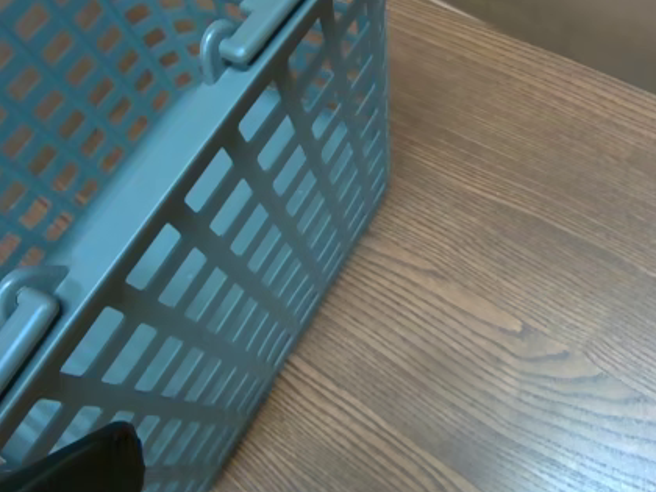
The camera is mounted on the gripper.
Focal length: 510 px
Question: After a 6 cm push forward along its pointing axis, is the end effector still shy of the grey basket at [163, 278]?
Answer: yep

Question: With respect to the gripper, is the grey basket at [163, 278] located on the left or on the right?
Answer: left

